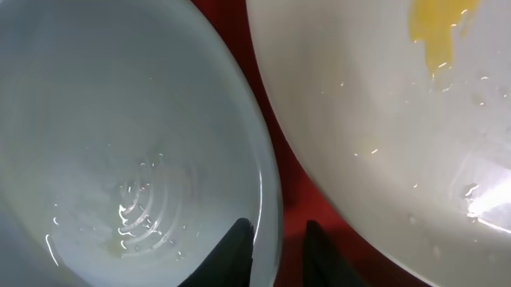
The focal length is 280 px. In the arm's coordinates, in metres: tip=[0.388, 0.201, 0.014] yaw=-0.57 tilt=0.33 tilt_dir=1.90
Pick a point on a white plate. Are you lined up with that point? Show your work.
White plate: pixel (401, 143)
Going straight down, the gripper lands at: (285, 211)
Gap right in the picture ≈ 0.039 m
Gap up in the picture ≈ 0.030 m
Picture right, in the arm's axes = (cos(yaw), sin(yaw)) = (cos(-0.57), sin(-0.57)) = (0.842, -0.540)
Picture up, in the arm's axes = (-sin(yaw), cos(yaw)) = (0.540, 0.842)
Move = gap right × picture right + gap up × picture up = 0.039 × (0.842, -0.540) + 0.030 × (0.540, 0.842) = (0.049, 0.004) m
New position = tip + move = (0.388, 0.201) + (0.049, 0.004) = (0.437, 0.205) m
Length of the move = √(0.049² + 0.004²) = 0.049 m
Lined up (within 0.02 m)? 0.049 ≥ 0.02, so no
